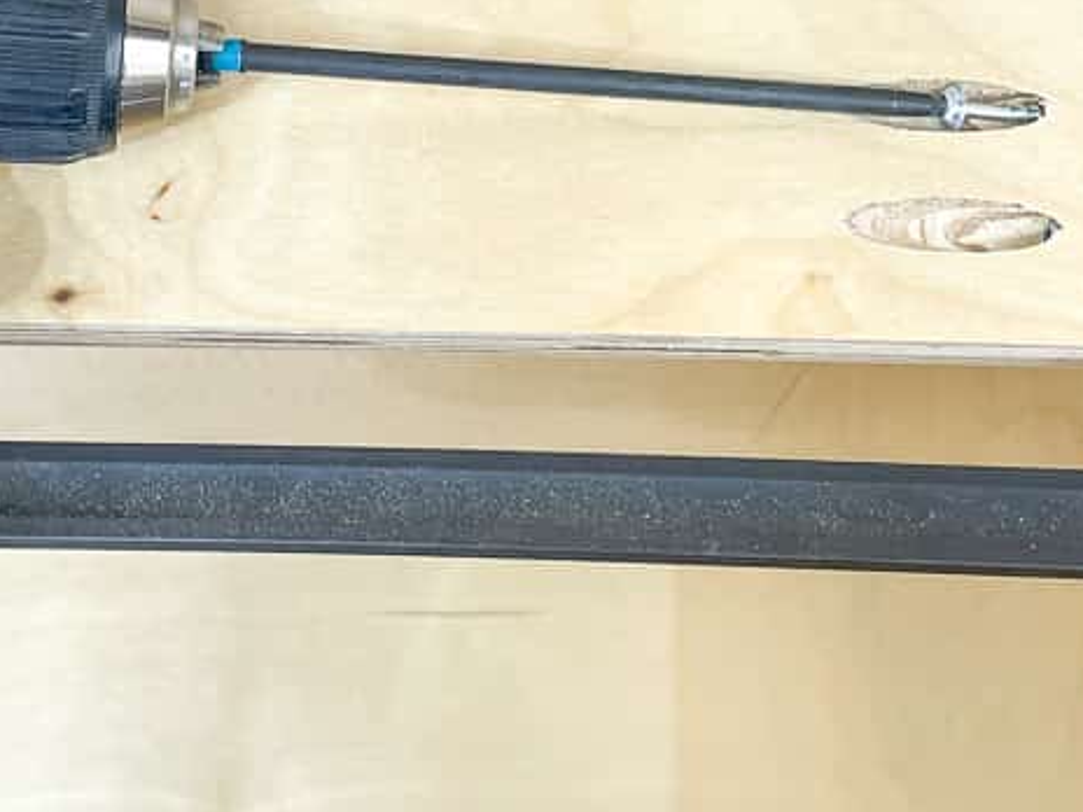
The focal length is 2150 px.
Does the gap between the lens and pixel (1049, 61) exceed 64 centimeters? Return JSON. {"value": false}
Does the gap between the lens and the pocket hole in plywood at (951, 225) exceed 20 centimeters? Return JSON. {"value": true}
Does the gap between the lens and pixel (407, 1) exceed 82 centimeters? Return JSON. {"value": false}
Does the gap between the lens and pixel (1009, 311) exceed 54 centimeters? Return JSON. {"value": false}
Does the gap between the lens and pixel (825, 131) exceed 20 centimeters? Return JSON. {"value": true}
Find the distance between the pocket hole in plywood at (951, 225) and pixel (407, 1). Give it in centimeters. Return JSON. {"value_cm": 10}
